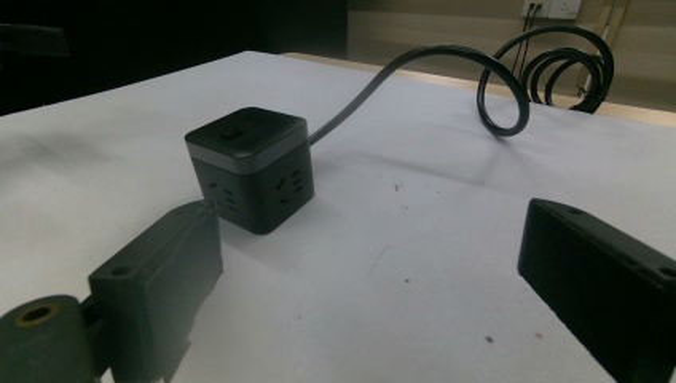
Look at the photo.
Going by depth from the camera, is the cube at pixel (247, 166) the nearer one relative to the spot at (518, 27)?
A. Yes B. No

A.

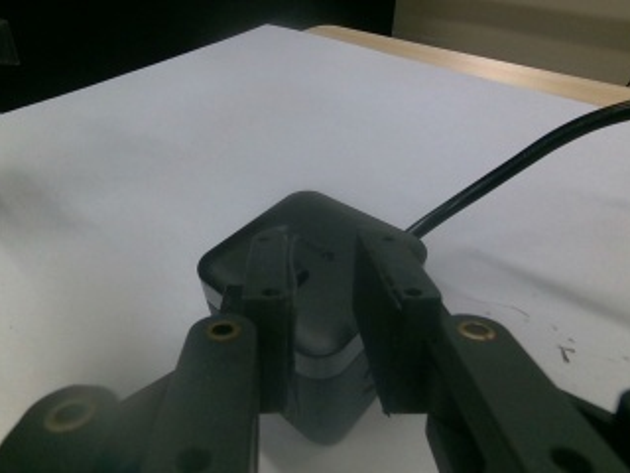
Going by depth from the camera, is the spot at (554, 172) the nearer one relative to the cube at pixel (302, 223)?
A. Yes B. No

B.

